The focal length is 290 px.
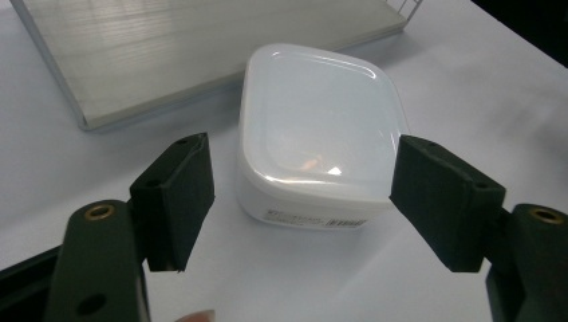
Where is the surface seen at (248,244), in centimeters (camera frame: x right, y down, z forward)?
(-2.4, 5.6, 19.4)

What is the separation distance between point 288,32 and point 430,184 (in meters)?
0.263

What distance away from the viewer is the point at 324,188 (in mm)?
159

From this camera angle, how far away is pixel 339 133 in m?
0.180

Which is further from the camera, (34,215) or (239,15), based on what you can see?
(239,15)

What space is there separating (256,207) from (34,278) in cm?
12.2

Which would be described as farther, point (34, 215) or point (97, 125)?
point (97, 125)

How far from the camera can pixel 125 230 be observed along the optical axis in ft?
0.215

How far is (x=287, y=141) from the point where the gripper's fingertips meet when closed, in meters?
0.060

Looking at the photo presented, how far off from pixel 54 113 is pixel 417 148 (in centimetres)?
24.0

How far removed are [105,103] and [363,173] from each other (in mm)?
186

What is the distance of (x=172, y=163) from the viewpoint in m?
0.084

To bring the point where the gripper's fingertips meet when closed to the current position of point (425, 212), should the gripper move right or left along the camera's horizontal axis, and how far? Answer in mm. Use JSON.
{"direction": "right", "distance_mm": 39}

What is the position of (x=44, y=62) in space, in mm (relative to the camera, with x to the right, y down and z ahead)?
(-189, -78, 227)

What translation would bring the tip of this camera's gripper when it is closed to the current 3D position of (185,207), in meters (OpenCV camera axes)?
(-0.033, 0.018, -0.024)

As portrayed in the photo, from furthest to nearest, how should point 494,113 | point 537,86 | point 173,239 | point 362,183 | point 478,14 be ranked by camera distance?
point 478,14 → point 537,86 → point 494,113 → point 362,183 → point 173,239

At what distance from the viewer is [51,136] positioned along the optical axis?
0.652ft

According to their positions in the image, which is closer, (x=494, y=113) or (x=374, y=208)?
(x=374, y=208)

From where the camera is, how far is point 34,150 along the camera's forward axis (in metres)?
0.191

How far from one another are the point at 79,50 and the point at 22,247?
0.499ft

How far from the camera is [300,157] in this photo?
0.164 m

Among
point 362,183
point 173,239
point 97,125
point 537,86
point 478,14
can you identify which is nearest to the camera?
point 173,239

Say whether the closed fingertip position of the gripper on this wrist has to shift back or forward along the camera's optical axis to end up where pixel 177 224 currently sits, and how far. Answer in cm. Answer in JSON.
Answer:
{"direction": "back", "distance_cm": 3.0}

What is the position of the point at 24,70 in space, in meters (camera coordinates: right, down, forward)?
(-0.197, -0.069, 0.220)

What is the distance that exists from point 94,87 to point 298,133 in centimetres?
15.8

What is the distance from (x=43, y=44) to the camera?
22.0 cm

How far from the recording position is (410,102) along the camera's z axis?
0.318 m
